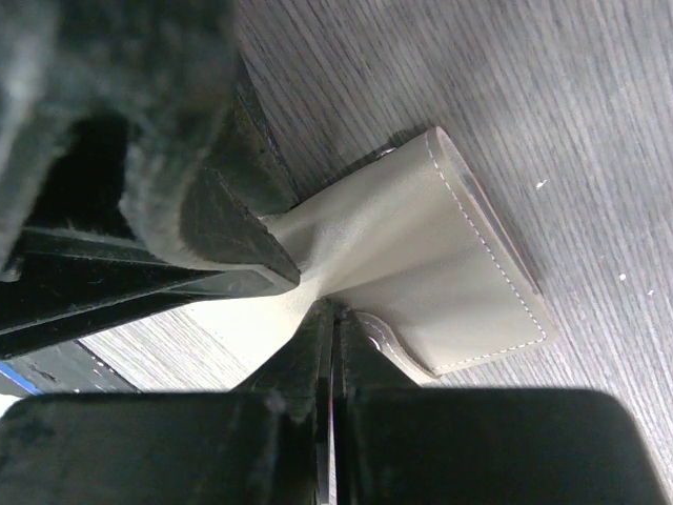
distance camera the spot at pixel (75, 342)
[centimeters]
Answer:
~22.1 cm
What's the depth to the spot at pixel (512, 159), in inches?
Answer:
~4.9 in
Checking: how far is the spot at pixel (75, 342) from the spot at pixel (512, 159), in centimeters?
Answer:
~21.2 cm
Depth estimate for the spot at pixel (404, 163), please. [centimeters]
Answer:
~11.7 cm
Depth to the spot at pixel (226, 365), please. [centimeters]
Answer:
~21.1 cm
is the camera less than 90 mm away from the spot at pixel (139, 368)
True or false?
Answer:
false
